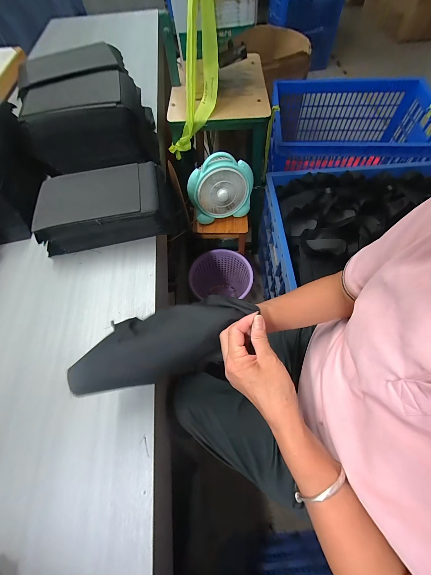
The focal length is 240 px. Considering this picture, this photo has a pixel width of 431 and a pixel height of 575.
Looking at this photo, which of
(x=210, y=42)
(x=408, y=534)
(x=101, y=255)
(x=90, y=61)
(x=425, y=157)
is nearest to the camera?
(x=408, y=534)

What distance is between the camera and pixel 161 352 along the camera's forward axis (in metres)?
0.32

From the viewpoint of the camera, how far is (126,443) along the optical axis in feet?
1.23

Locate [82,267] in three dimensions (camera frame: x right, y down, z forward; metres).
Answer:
(-0.294, -0.044, 0.527)

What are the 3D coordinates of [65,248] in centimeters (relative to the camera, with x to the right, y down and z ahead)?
(-33.4, -8.6, 53.0)

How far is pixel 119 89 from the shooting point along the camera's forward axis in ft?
1.96

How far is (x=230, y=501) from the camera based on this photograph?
80.9 centimetres

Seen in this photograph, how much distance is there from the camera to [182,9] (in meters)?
0.62

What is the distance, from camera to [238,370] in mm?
277

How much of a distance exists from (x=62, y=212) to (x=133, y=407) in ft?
1.37

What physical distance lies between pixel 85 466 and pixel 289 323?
1.255 ft

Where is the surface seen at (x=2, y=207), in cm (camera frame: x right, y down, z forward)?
(-47.7, -17.8, 53.2)

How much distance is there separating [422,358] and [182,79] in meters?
1.10

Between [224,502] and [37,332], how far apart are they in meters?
0.81

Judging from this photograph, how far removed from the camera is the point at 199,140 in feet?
3.94

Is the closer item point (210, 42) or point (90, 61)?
point (90, 61)

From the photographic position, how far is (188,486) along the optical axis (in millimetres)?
794

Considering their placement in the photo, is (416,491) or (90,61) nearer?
(416,491)

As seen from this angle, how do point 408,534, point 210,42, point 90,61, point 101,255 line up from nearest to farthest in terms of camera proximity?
point 408,534
point 101,255
point 90,61
point 210,42

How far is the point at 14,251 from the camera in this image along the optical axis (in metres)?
0.56

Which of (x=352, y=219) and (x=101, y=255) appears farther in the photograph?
(x=352, y=219)

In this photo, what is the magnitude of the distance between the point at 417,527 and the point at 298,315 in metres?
0.25

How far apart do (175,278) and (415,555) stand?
116.9 cm
